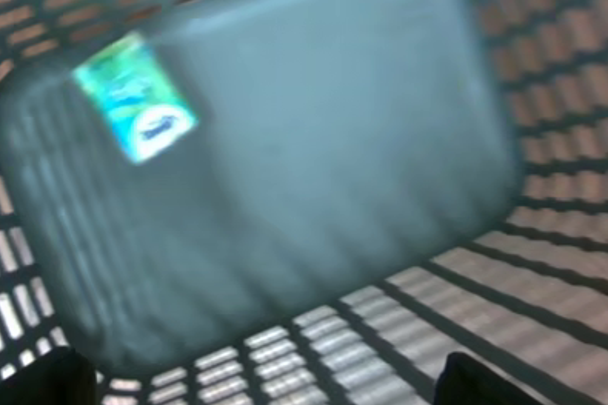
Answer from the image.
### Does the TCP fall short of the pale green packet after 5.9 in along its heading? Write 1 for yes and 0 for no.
1

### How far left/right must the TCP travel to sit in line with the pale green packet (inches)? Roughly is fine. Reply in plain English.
4 in to the left, more or less.

